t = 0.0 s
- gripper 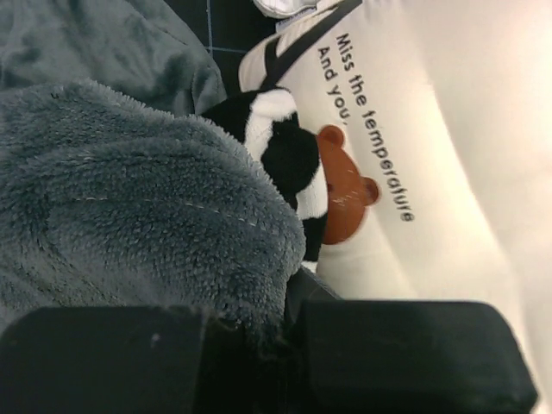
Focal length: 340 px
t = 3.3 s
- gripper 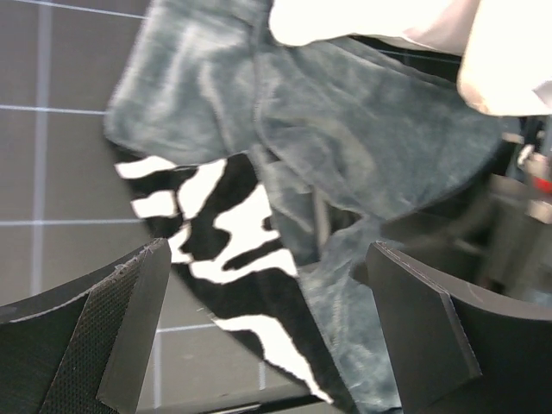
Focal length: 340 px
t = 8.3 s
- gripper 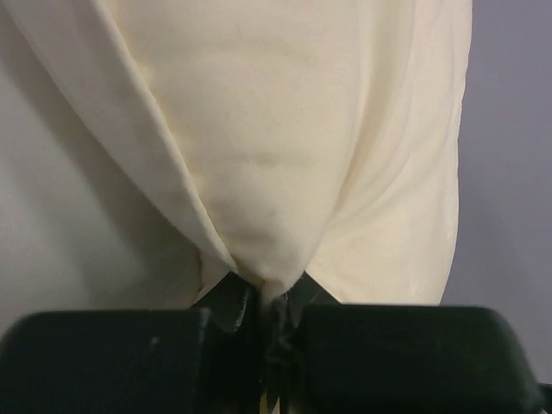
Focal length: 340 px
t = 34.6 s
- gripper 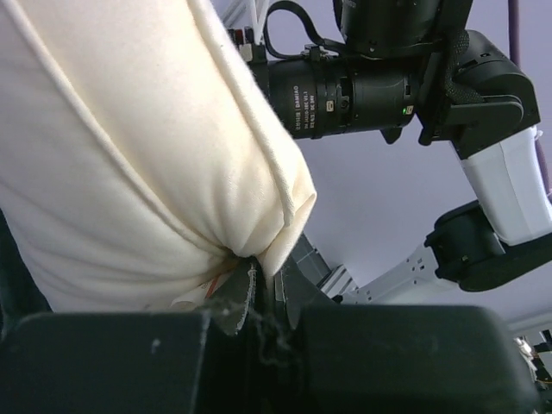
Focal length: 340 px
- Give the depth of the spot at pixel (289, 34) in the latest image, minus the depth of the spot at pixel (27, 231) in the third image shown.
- 68.9cm.
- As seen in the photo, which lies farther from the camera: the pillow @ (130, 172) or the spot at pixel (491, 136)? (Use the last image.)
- The spot at pixel (491, 136).
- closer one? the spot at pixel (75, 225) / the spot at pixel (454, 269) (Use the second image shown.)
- The spot at pixel (454, 269).
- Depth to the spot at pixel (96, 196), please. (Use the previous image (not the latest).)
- 11.2cm.
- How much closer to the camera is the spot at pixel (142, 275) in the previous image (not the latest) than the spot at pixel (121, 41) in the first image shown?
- 20.1cm.
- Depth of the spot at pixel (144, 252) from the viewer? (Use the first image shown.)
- 8.8cm.
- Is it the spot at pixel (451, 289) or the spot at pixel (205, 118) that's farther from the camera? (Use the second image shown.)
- The spot at pixel (205, 118).
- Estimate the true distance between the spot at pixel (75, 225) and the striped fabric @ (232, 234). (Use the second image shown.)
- 14.8cm.
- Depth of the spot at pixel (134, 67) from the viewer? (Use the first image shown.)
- 32.6cm.
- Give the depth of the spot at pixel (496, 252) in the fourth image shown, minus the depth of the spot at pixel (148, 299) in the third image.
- 25.0cm.
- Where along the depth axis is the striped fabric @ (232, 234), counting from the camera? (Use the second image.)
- 34.5cm.
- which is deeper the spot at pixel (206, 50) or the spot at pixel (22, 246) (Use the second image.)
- The spot at pixel (206, 50).
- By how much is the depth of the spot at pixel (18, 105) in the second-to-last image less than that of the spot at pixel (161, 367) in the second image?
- 22.8cm.
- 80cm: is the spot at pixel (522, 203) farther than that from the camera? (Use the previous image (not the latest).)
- Nope.
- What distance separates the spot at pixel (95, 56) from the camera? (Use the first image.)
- 31.5cm.
